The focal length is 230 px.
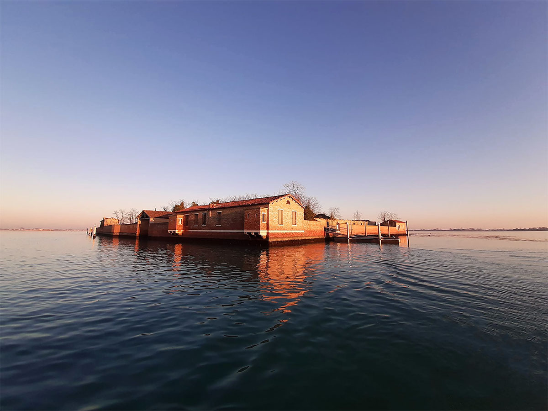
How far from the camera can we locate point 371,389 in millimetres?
3756

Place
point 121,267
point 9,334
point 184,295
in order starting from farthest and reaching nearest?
1. point 121,267
2. point 184,295
3. point 9,334

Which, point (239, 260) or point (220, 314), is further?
point (239, 260)

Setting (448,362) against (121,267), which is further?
(121,267)

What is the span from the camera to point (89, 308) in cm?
774

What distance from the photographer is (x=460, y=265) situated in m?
17.0

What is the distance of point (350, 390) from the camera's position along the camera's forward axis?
373 cm

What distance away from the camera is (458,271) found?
14.8m

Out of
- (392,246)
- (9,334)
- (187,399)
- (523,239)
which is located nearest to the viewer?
(187,399)

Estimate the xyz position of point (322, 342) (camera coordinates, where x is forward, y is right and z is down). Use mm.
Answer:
(5367, 1119, 3178)

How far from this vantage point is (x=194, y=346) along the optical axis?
518 cm

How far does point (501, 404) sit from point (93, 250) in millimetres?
35214

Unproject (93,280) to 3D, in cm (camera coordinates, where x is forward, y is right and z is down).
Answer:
(1178, -921, 383)

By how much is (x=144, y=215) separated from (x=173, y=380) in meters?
57.1

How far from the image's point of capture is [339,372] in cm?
421

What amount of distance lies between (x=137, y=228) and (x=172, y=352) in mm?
57405

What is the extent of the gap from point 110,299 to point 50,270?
10.2m

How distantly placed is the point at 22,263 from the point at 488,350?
26543 millimetres

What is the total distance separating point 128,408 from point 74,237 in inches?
3587

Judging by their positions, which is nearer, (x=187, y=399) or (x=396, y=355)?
(x=187, y=399)

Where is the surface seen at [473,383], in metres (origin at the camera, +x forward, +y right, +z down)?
(3.96, 3.42, 3.06)

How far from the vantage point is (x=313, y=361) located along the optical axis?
455 cm

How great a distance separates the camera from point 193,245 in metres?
35.9
